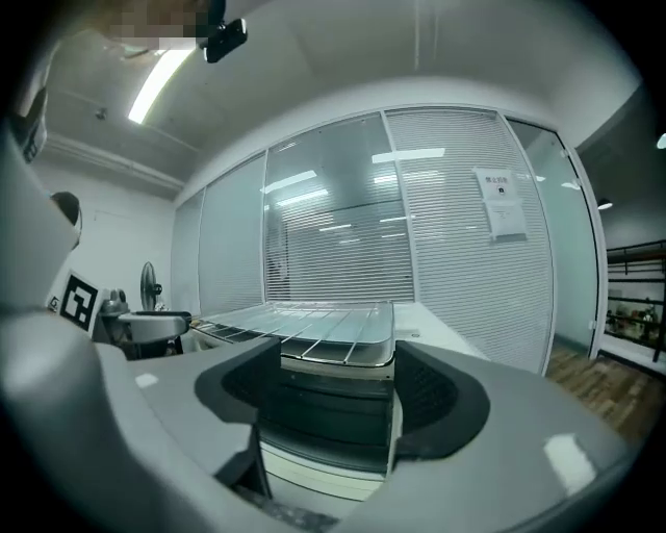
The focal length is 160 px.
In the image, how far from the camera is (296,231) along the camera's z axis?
1099mm

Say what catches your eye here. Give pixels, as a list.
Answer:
- tray [374, 325]

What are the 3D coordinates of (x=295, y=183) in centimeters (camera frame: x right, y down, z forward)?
(-31.4, -63.3, 112.7)

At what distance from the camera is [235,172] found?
54.13 inches

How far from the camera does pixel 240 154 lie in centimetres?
136.8

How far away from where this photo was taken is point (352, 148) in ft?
3.257

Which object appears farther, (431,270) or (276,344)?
(431,270)

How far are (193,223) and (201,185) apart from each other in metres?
0.523

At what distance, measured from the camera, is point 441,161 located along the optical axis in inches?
31.21

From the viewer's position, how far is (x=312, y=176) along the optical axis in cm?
108.1

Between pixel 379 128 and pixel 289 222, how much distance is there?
3.237ft

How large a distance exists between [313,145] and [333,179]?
1.365ft

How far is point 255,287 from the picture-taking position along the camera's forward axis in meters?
1.199

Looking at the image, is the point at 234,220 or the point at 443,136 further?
the point at 234,220

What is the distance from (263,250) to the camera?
1181 millimetres

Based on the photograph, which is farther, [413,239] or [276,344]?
[413,239]

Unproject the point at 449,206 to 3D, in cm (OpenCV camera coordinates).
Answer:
(67.3, -34.4, 77.9)

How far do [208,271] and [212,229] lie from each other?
456mm
